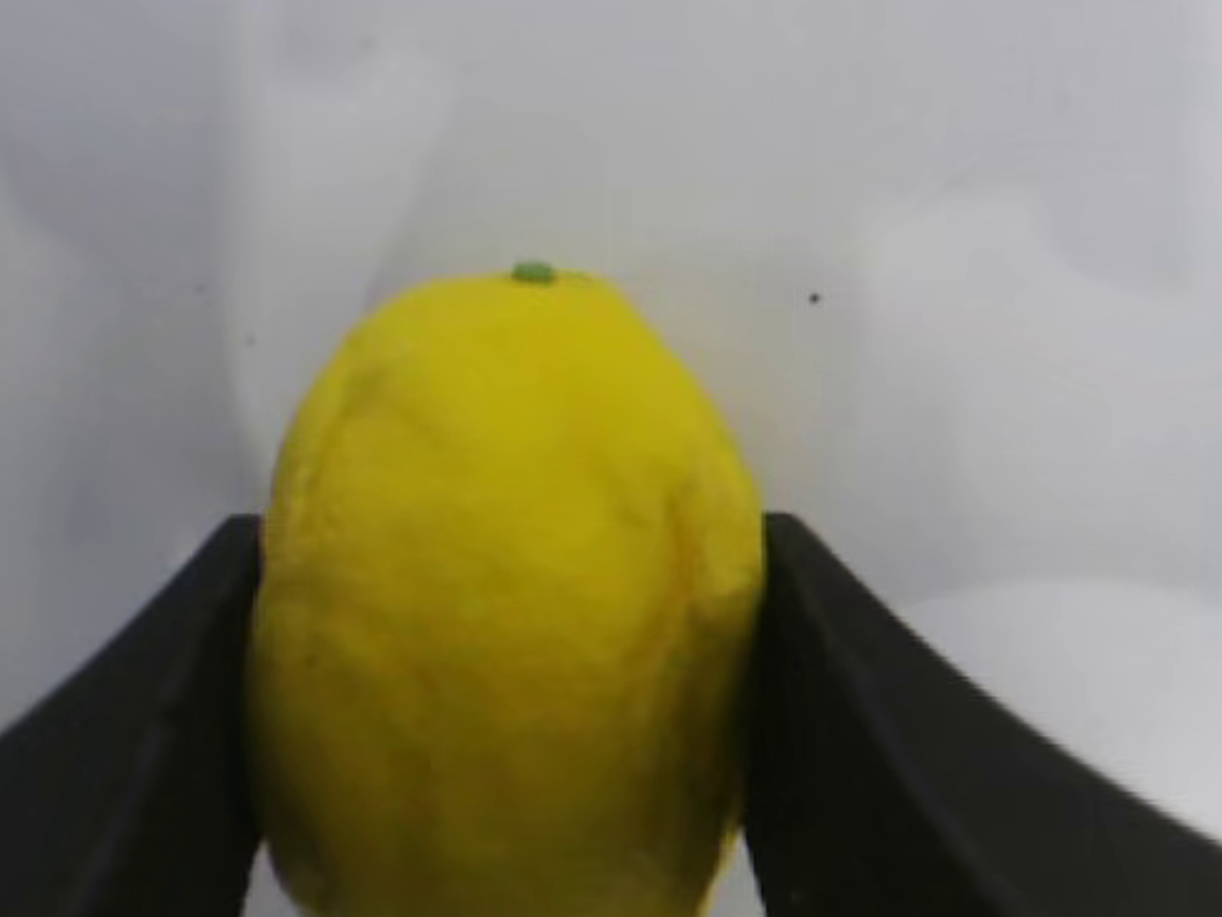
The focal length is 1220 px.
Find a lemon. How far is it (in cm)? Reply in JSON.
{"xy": [507, 600], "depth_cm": 9.4}
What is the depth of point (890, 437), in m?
0.13
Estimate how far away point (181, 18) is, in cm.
14.6
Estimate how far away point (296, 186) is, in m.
0.14
